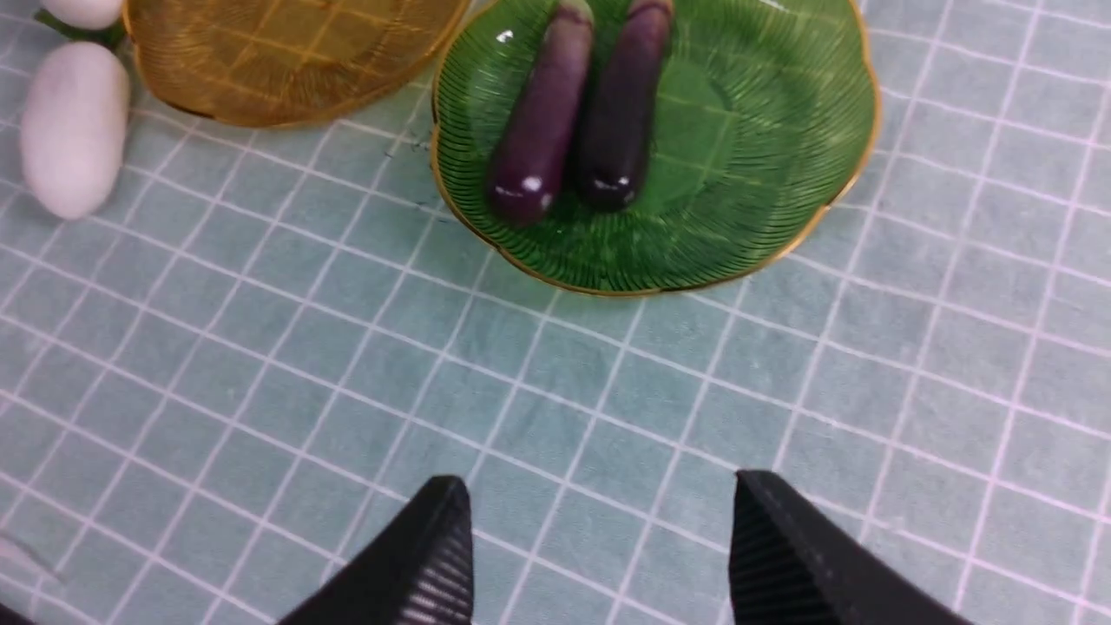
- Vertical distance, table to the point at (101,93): 0.035 meters.
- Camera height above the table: 0.405 meters.
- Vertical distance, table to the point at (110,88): 0.031 meters.
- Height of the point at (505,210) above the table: 0.032 meters.
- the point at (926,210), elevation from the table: 0.000 meters.
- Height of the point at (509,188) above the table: 0.040 meters.
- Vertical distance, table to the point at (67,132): 0.044 meters.
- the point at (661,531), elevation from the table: 0.000 meters.
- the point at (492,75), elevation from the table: 0.018 meters.
